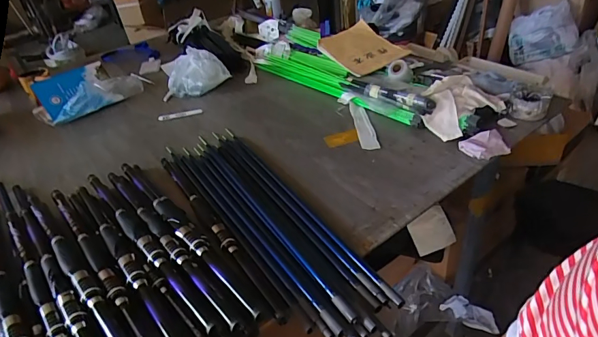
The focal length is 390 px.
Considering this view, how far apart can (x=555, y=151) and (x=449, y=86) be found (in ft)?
2.113

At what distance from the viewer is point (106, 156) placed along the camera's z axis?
96.2cm

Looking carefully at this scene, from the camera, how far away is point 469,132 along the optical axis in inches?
33.43

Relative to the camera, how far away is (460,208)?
1.168m

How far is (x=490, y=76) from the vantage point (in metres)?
1.015

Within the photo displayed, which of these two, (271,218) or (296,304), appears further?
(271,218)

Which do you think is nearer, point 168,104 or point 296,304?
point 296,304

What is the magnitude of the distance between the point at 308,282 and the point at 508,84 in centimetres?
72.5

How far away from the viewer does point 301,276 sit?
23.60 inches

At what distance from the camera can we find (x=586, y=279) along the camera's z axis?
237 mm

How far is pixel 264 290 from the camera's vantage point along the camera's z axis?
58.2cm

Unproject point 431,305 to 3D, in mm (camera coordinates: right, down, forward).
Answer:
(429, 442, 1269)

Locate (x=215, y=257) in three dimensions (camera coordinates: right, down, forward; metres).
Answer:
(-0.133, 0.142, 0.626)

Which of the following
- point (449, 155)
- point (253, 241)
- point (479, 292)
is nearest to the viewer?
point (253, 241)

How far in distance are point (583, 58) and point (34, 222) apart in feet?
9.168

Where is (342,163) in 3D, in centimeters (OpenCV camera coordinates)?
(9.3, -1.1, 83.4)

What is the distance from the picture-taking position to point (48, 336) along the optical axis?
21.49 inches

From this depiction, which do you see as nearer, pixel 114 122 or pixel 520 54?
pixel 114 122

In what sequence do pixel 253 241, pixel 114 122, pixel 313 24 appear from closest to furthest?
pixel 253 241 → pixel 114 122 → pixel 313 24

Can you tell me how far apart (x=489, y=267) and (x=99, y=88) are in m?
1.447

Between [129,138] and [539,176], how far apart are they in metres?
1.312

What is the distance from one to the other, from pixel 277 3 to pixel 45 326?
1.265m

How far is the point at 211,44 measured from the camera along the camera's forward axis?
55.93 inches
